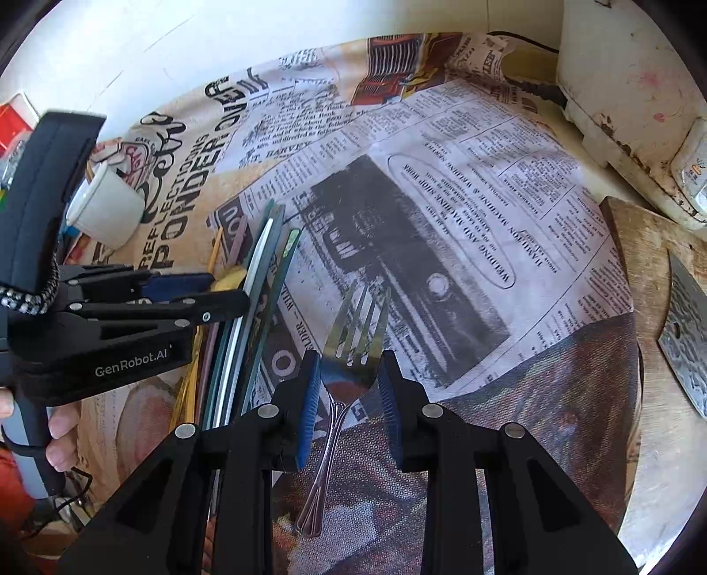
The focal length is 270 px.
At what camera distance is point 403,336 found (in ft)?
0.485

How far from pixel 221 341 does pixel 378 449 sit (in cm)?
12.2

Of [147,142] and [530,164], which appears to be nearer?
[530,164]

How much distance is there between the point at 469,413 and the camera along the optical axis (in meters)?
0.124

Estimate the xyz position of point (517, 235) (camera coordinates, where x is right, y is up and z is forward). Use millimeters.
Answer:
(111, 36, 149)

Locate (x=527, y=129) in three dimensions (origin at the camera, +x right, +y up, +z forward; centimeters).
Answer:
(16.9, 15.1, 17.7)

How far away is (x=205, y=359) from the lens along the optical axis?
16.9 cm

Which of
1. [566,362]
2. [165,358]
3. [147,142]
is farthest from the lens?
[147,142]

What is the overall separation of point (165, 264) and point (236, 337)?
130 mm

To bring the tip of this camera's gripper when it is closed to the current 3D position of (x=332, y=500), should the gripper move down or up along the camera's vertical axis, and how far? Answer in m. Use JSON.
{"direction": "down", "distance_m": 0.083}

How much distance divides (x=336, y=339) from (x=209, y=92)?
36.7 centimetres

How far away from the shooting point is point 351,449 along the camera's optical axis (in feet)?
0.434

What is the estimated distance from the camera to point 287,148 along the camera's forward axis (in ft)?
0.761

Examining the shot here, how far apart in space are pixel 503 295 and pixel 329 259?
11.0 cm

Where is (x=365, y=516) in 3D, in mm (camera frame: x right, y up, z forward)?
(11, -126, 115)

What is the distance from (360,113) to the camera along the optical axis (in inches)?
8.90

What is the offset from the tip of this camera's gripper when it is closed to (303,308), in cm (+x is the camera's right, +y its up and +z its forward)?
(-2.7, 2.6, 3.9)

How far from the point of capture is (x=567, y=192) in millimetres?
147

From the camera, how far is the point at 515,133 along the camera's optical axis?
0.587 feet

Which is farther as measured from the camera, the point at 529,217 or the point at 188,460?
the point at 529,217

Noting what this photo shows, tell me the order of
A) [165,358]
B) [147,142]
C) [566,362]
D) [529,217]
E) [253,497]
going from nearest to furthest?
1. [253,497]
2. [165,358]
3. [566,362]
4. [529,217]
5. [147,142]

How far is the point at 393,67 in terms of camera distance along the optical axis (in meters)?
0.245

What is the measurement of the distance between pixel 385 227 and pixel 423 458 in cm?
14.1

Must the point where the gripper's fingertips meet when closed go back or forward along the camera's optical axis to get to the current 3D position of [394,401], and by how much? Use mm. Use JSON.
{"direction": "back", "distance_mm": 44}

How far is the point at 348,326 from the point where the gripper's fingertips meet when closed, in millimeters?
20

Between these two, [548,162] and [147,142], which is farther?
[147,142]
